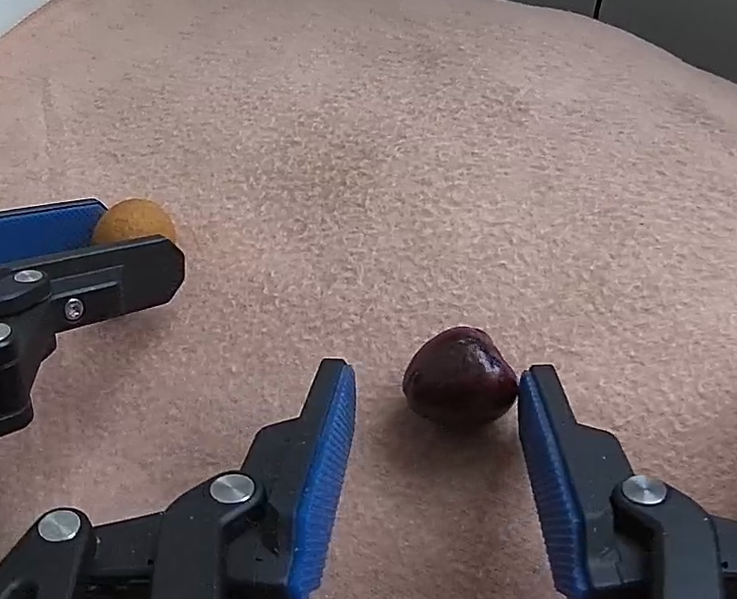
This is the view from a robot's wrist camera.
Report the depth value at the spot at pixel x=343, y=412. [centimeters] ~10.8 cm
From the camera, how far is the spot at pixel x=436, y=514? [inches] ~4.8 in
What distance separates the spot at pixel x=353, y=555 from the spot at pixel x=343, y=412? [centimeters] ~3.8 cm
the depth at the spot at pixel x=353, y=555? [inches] ~4.7 in
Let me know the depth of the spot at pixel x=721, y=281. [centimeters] ~14.1 cm
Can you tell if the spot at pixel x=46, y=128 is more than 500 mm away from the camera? no
